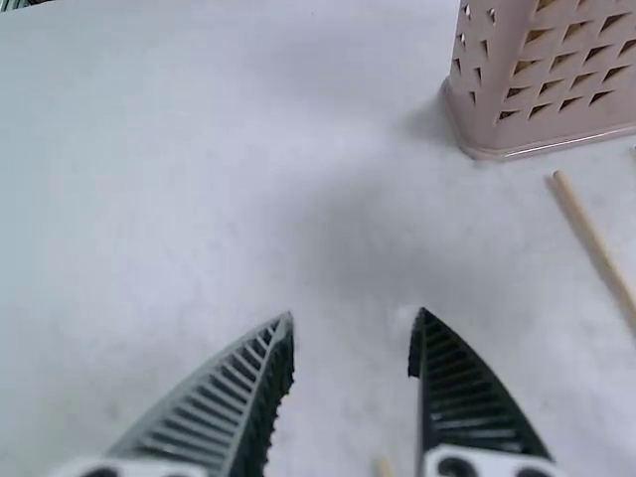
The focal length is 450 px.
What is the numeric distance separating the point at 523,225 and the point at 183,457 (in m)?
0.204

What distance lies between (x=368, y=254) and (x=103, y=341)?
0.142 metres

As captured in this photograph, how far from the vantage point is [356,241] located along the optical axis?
0.238 metres

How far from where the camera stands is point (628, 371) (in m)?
0.193

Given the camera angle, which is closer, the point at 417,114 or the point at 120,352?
the point at 120,352

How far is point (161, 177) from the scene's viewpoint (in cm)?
27.5

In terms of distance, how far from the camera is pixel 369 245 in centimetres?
23.6

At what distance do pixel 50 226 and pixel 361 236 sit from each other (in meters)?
0.184

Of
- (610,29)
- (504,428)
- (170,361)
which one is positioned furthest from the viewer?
(170,361)

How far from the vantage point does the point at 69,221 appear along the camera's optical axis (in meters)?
0.268

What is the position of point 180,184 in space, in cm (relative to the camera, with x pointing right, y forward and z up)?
(-8.3, 27.1, 3.3)

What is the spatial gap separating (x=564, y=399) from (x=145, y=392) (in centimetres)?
18.8

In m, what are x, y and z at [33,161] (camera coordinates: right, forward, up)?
(-0.186, 0.294, 0.050)

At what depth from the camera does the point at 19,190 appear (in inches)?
11.18

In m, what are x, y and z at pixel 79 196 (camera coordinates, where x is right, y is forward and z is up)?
(-0.146, 0.276, 0.026)

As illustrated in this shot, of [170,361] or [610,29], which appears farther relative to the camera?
[170,361]

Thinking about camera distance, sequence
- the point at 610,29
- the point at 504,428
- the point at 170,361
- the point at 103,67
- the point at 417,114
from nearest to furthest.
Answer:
the point at 504,428
the point at 610,29
the point at 170,361
the point at 417,114
the point at 103,67

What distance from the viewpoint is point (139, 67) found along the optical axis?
325 millimetres

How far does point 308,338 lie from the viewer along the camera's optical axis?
0.711 ft

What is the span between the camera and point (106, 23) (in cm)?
35.4

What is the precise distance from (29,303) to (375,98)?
0.762 ft

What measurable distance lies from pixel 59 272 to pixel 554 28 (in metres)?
0.270
